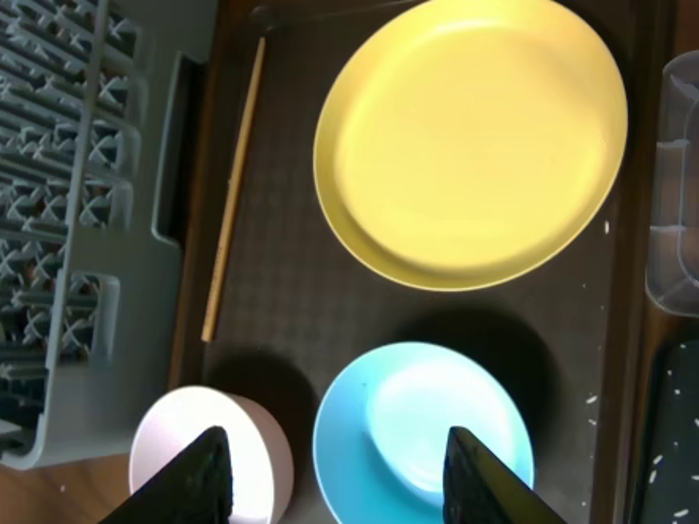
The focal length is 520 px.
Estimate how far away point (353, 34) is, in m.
0.364
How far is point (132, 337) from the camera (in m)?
0.378
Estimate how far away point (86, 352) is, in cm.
35.6
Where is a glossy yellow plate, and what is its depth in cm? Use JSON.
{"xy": [470, 141], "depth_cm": 31.9}
